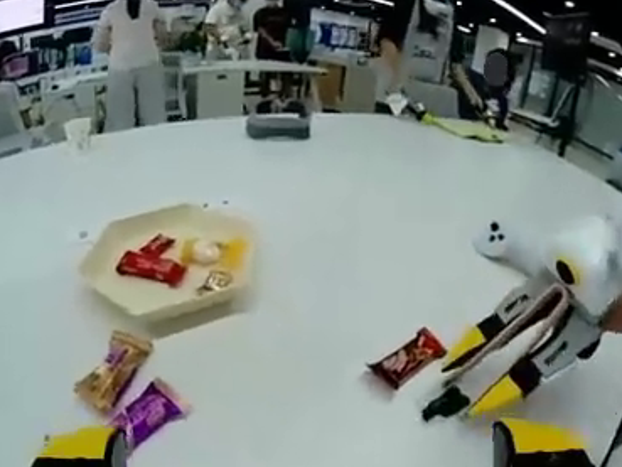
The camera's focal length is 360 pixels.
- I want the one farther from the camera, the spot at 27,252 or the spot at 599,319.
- The spot at 27,252.
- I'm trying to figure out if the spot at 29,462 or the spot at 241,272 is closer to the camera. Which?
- The spot at 29,462.
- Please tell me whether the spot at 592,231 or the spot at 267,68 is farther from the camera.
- The spot at 267,68.
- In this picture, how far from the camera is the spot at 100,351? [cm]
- 28.2 cm.
